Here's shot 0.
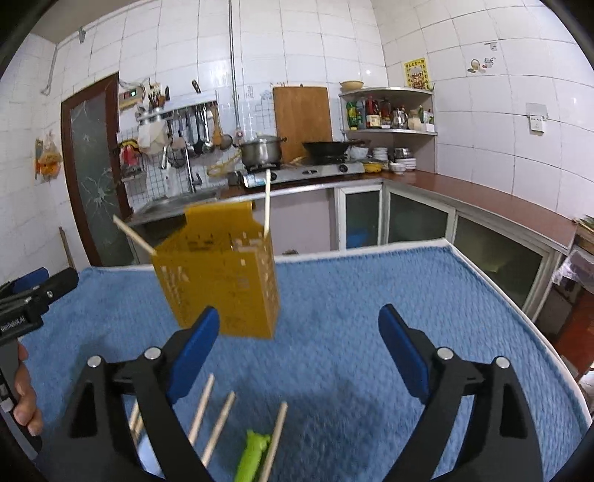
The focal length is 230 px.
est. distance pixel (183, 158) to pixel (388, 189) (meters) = 1.4
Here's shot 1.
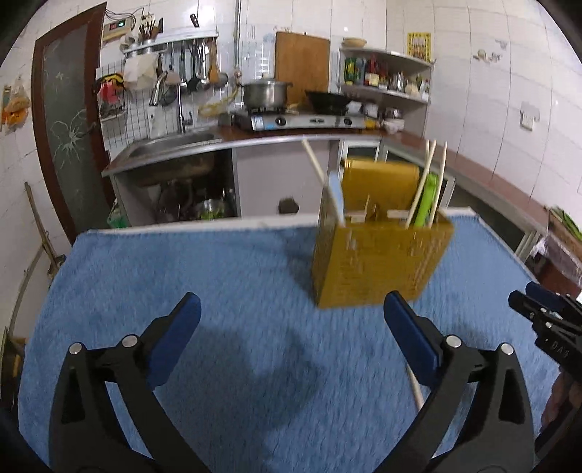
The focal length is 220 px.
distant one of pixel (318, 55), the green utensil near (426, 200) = pixel (318, 55)
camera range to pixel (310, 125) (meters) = 1.1
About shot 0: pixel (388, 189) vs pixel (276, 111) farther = pixel (276, 111)
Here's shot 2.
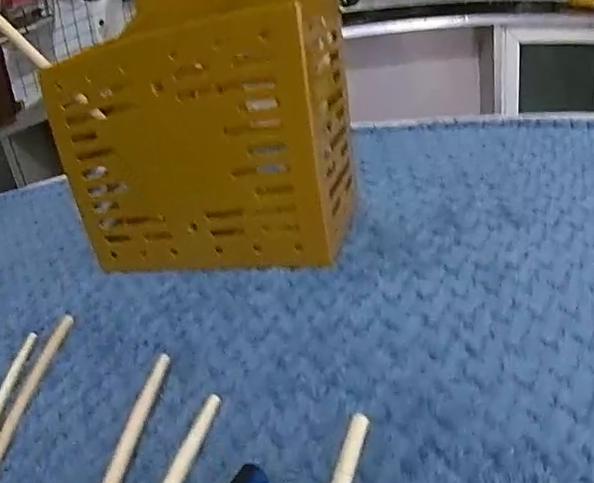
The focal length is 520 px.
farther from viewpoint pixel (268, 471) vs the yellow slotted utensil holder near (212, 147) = yellow slotted utensil holder near (212, 147)
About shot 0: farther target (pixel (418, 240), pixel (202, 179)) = pixel (202, 179)
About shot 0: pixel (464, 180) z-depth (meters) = 1.2
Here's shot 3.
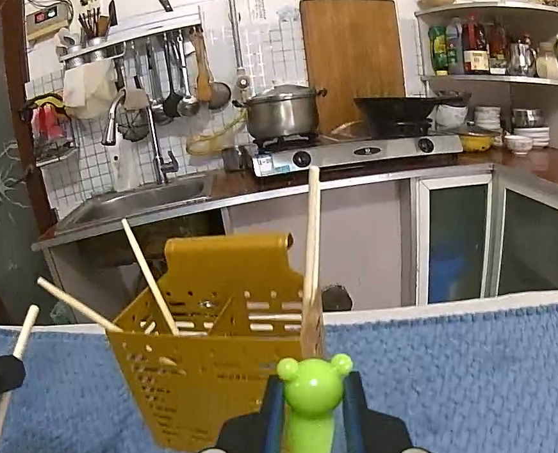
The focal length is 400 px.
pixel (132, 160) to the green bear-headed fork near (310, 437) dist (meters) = 1.6
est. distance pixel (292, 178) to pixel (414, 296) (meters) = 0.6
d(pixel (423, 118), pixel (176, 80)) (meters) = 0.9
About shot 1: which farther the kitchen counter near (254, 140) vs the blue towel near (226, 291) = kitchen counter
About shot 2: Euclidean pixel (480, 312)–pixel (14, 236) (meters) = 0.4
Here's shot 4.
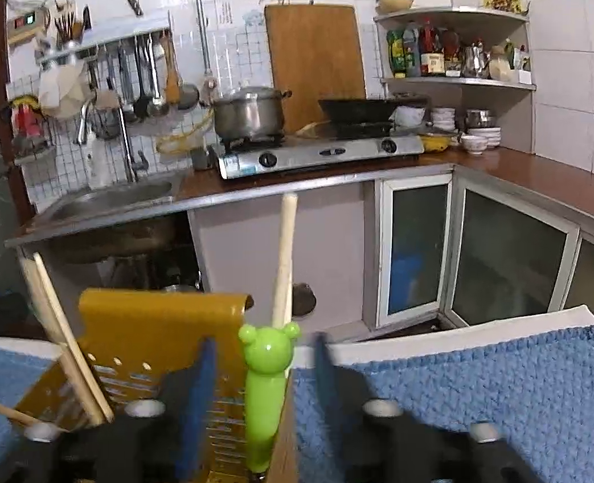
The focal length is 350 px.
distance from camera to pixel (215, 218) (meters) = 1.0
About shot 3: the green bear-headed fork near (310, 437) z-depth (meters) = 0.1
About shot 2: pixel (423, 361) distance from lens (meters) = 0.2
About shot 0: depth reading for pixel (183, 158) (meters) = 1.4
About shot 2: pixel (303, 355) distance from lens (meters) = 0.2
